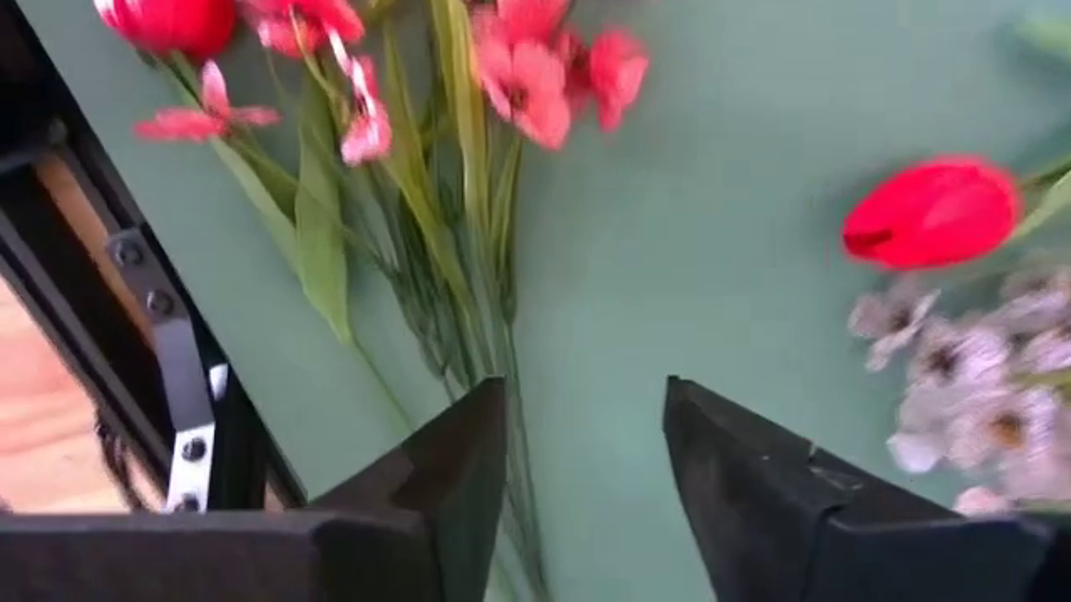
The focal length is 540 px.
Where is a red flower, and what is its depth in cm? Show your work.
Location: (522, 69)
Endpoints: (489, 98), (564, 89)
Size in the image = sqrt((564 - 489)**2 + (98 - 89)**2) = 76 px
Physical size ~ 2.3 cm
Distance = focal length * physical size / size in the image = 540 * 2.3 / 76 = 16.3 cm
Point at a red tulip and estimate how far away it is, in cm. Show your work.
Location: (934, 218)
Endpoints: (917, 165), (942, 265)
Size in the image = sqrt((942 - 917)**2 + (265 - 165)**2) = 103 px
Physical size ~ 3.0 cm
Distance = focal length * physical size / size in the image = 540 * 3.0 / 103 = 15.7 cm
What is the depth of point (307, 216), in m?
0.191
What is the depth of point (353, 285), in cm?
20.8
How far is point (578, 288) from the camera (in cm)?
20.0
